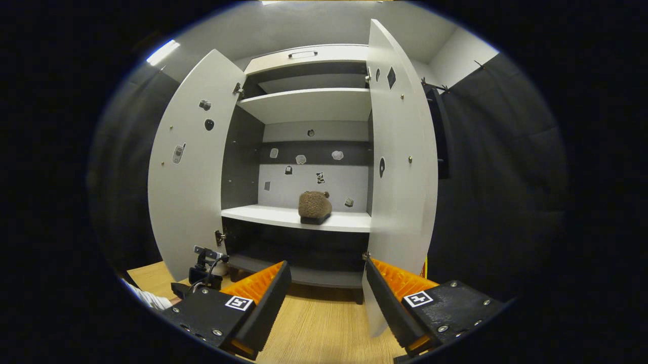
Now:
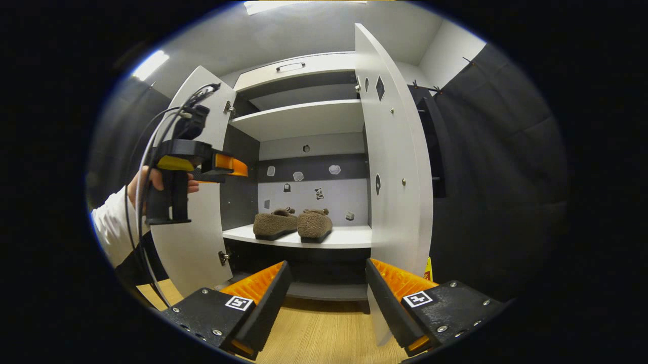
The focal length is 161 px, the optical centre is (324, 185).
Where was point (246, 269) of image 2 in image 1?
[242, 251]
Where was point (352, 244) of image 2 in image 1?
[351, 228]
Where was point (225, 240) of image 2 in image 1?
[223, 219]
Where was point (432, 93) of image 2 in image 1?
[440, 91]
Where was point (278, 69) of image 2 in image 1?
[290, 55]
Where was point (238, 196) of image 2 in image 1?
[239, 176]
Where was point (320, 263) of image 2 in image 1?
[317, 247]
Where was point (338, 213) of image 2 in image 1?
[338, 199]
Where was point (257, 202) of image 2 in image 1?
[257, 183]
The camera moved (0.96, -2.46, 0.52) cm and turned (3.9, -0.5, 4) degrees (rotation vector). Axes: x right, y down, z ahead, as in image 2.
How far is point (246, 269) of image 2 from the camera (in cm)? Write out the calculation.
Same point in image 1: (242, 251)
Lens distortion: too large to triangulate
Depth by eye ≈ 46.4 cm
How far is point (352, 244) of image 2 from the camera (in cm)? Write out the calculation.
Same point in image 1: (351, 228)
Lens distortion: too large to triangulate
Depth by eye ≈ 35.6 cm
